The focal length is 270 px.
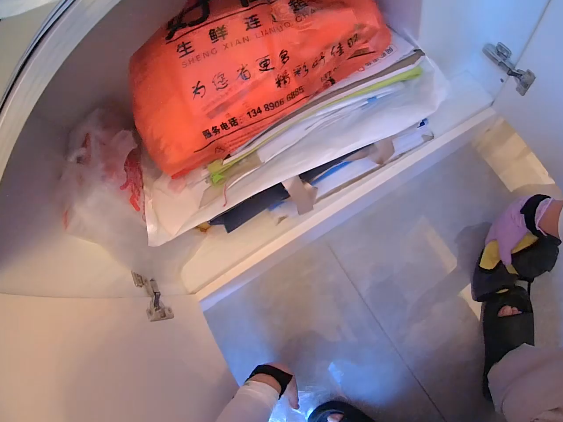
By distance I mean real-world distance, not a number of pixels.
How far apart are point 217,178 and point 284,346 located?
390mm

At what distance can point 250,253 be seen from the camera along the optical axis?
1.602ft

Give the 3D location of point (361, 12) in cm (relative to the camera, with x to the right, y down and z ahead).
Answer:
(7.5, -22.2, 23.1)

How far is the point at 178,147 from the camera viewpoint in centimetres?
29.2

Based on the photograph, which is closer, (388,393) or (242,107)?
(242,107)

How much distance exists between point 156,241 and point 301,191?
0.22m

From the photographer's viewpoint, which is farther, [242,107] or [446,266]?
[446,266]

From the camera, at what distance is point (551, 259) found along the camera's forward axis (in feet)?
0.96

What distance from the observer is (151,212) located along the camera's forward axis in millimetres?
378

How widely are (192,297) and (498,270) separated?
60.8 centimetres

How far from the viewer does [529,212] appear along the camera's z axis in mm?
269

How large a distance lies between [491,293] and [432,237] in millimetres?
177

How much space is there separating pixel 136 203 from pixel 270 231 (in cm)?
23.3

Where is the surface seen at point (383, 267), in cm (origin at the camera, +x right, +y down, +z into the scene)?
(20.6, 11.6, 51.4)

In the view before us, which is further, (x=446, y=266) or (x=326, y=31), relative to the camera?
(x=446, y=266)

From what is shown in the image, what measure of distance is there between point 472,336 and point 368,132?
1.516ft

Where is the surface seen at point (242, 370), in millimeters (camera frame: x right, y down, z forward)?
(-105, 358, 538)

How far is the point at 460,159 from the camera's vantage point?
0.50 meters

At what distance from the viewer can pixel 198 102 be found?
25.2cm

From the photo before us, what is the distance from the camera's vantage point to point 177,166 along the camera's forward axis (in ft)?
1.03

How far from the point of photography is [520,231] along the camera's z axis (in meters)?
0.32
